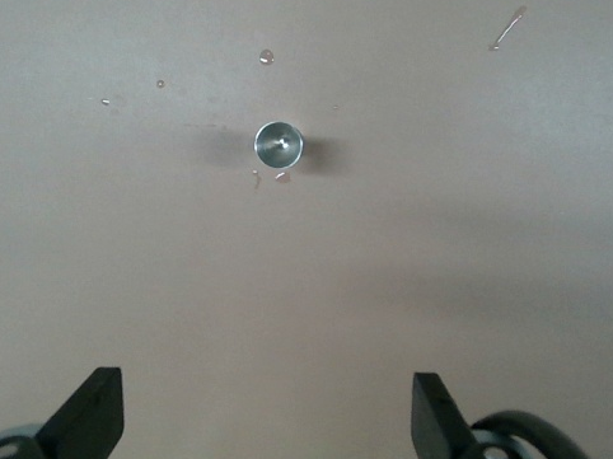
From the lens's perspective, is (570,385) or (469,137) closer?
(469,137)

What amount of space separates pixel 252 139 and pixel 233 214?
9.7cm

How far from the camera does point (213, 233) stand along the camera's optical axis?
62.9 cm

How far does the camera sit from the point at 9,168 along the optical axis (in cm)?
61.7

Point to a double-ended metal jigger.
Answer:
[280,141]

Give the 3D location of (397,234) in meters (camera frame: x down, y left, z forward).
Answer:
(0.006, -0.115, 0.626)

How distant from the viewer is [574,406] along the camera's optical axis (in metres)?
0.67

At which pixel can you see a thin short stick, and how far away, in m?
[508, 28], 0.573 m

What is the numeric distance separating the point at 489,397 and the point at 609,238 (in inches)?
10.14

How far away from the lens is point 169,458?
697mm

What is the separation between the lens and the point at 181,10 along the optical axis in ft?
1.89

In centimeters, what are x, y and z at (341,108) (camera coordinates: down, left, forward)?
(-14.7, -4.2, 59.6)

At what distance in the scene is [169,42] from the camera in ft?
1.91

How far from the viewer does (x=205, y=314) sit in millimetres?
652

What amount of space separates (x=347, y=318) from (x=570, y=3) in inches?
18.33

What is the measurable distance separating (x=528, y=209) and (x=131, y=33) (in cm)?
53.3

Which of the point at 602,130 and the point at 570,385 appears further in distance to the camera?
the point at 570,385

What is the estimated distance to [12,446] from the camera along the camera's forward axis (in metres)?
0.11
